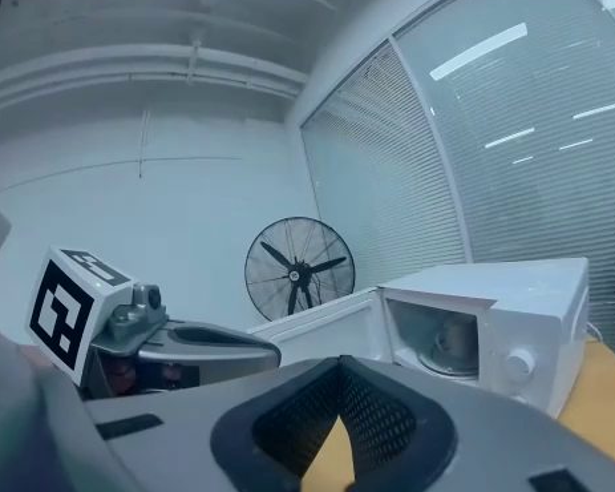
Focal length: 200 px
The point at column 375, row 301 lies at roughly 50.8 centimetres from the camera.
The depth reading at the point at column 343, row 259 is 123.8 centimetres.
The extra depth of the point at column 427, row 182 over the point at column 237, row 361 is 74.9 centimetres.
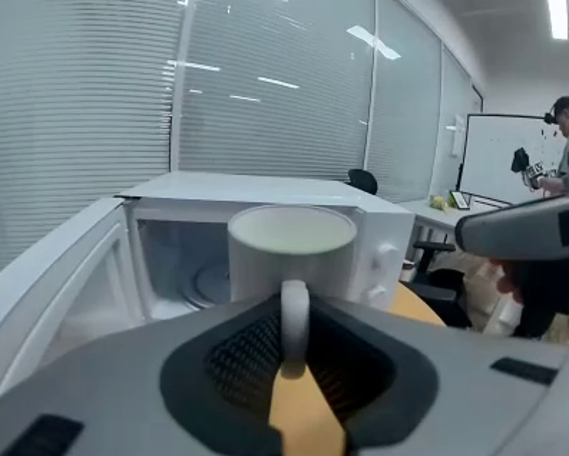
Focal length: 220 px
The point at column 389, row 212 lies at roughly 30.7 centimetres from the camera.
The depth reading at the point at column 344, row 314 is 9.2 centimetres.
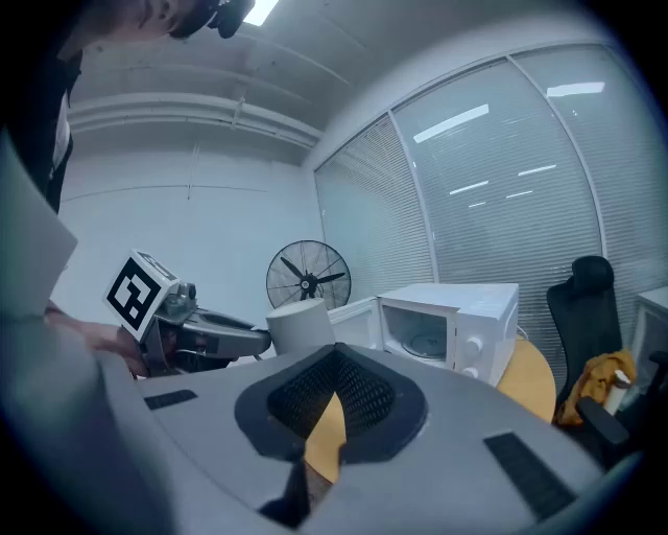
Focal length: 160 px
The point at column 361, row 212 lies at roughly 131.6 centimetres from the camera.
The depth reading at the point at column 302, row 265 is 134.7 centimetres.
